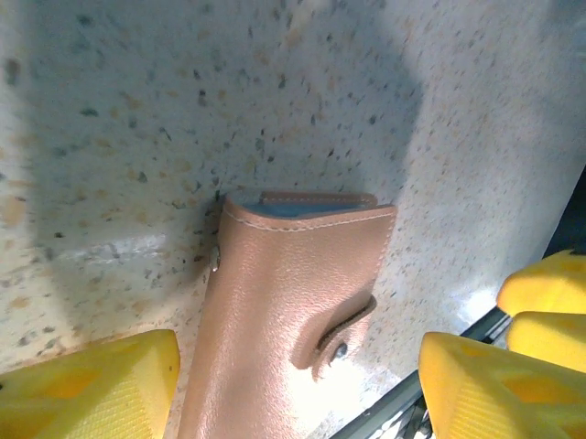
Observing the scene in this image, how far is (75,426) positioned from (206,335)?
0.043 metres

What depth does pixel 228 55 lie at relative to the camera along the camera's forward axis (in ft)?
0.272

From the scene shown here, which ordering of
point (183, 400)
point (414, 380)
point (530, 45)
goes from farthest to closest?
point (414, 380)
point (530, 45)
point (183, 400)

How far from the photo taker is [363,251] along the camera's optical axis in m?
0.121

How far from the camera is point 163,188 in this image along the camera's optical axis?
8.4 cm

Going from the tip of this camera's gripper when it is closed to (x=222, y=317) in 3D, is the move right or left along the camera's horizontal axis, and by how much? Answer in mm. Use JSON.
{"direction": "left", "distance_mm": 19}

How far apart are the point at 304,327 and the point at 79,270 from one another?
63 mm

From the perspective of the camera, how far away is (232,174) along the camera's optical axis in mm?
96

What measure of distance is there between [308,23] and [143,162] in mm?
57

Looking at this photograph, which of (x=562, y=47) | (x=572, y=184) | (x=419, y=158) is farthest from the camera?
(x=572, y=184)

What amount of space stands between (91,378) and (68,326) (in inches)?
0.73

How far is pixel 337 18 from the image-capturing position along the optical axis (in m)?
0.101

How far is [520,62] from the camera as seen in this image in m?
0.203

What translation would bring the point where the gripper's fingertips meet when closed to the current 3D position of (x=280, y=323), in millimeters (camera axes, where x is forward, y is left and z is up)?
(7, 5, 5)

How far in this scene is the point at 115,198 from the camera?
0.078 m

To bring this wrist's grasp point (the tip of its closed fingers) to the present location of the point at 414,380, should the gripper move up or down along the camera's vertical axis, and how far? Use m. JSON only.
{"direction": "down", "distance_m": 0.101}

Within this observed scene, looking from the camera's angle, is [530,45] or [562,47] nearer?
[530,45]

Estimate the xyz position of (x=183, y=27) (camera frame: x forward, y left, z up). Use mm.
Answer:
(74, 23, 40)

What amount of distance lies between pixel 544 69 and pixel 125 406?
0.295 metres

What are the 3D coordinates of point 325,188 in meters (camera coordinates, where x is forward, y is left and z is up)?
(0.125, -0.011, 0.011)

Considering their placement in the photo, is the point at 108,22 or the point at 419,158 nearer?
the point at 108,22

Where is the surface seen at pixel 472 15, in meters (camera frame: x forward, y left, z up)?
(0.149, -0.076, 0.086)

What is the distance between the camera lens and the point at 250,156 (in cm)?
9.8

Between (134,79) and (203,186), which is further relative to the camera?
(203,186)

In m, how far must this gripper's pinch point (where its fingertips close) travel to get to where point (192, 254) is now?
0.038

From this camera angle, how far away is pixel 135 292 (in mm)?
89

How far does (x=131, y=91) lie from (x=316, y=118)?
0.182 feet
